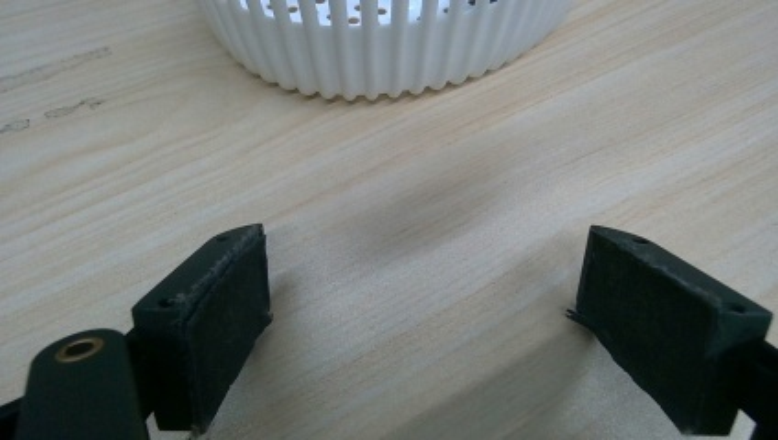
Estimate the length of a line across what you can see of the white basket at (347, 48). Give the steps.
True size: about 10.7 cm
Edges: (228, 49), (529, 49)
Size in the image = 529 - 228 = 301 px
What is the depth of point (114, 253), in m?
0.12
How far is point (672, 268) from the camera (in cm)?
6.9
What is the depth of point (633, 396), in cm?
9.9
